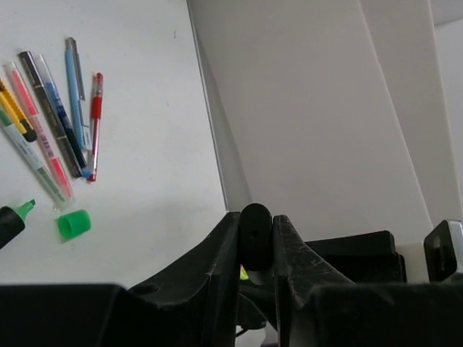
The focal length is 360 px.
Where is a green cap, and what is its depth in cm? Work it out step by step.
Position in the image: (74, 224)
Endpoints: (70, 213), (78, 236)
Apparent size = sqrt((78 - 70)^2 + (236 - 213)^2) = 24 px
True size: about 2.6 cm
Distance from the camera = focal length * true size / apparent size = 360 * 2.6 / 24 = 39.0 cm
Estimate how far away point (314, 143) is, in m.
0.888
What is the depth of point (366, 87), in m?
0.866
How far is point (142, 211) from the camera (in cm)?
52.6
